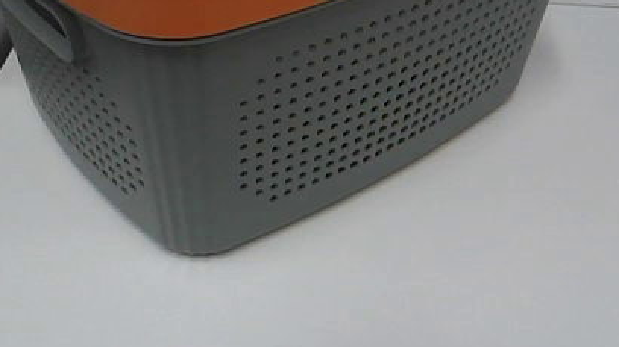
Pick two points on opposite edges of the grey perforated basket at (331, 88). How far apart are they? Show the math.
Real span ~ 35.1 cm
Edges: (29, 88), (515, 88)
Span in pixels = 515 - 29 = 486 px
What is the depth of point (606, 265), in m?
0.484
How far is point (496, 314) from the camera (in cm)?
45.4
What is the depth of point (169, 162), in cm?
40.3
